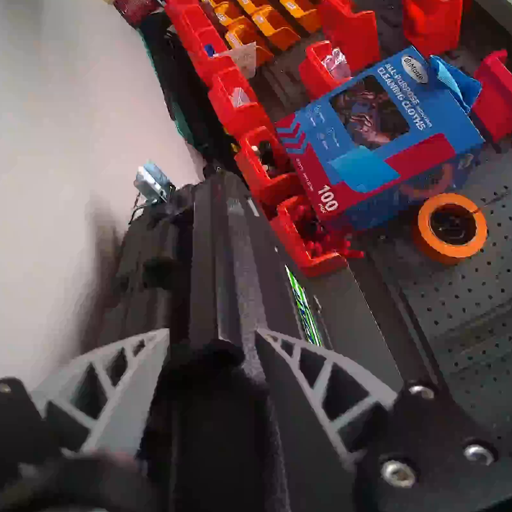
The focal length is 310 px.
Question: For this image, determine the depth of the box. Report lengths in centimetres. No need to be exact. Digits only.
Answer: 40

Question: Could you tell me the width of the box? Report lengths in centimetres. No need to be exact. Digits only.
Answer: 23

